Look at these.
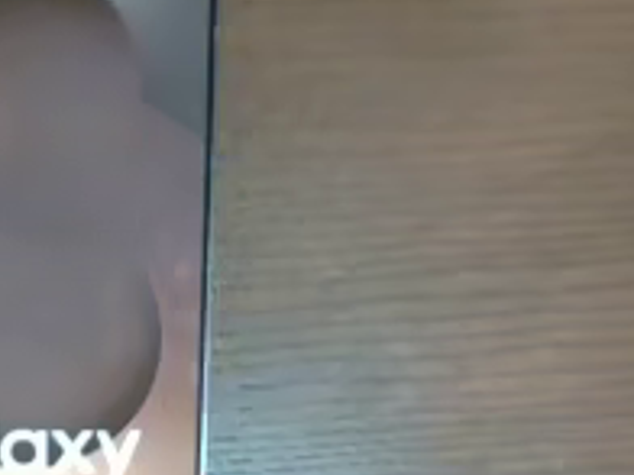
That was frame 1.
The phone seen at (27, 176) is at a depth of 21.3 cm.
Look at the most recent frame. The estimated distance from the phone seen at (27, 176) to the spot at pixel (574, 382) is 13.6 cm.
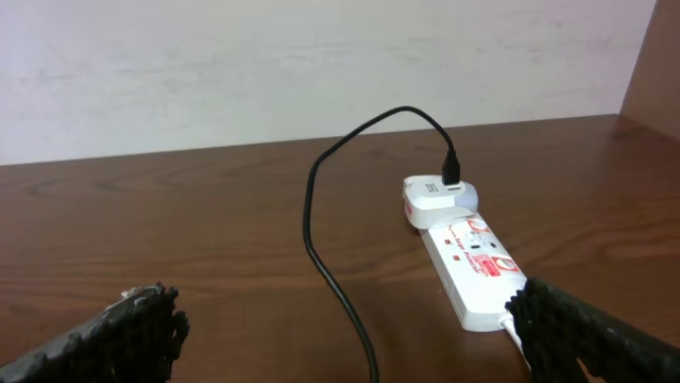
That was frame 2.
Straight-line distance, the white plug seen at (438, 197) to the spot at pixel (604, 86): 50.8 cm.
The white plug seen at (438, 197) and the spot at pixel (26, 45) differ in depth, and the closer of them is the white plug seen at (438, 197).
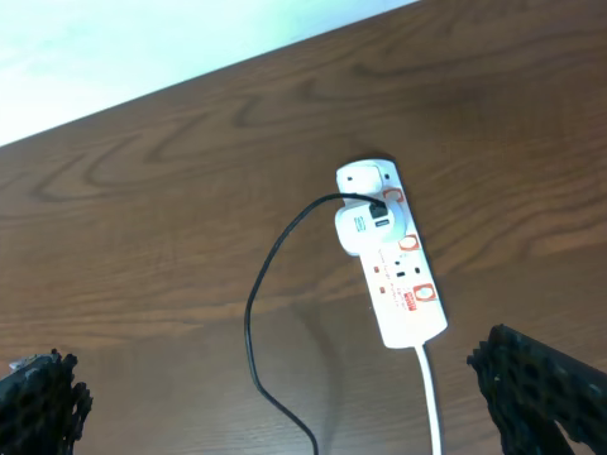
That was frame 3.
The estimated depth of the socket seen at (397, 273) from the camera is 44.3 cm.
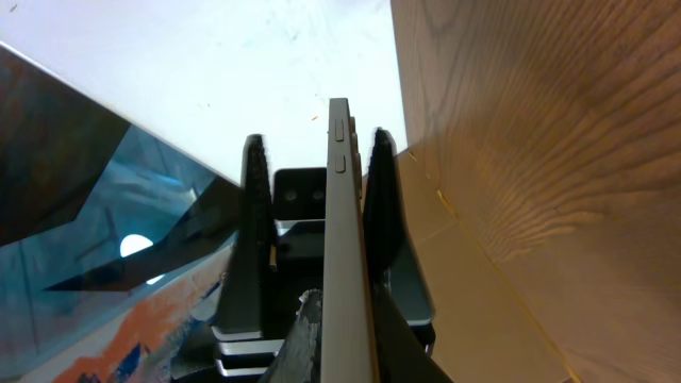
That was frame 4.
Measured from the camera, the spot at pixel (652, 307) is 31.3 cm away.
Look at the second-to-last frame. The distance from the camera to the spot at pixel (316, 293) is 47.7 cm.
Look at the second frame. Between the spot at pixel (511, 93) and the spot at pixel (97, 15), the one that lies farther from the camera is the spot at pixel (511, 93).
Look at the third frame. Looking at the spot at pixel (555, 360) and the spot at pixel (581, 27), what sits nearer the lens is the spot at pixel (555, 360).
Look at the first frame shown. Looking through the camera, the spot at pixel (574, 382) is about 25.8 cm away.
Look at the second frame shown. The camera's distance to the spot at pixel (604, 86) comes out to 61.5 cm.
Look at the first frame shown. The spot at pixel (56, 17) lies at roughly 20.8 cm from the camera.
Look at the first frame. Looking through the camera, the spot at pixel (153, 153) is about 21.8 cm away.
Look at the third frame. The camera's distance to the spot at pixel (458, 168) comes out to 49.0 cm.
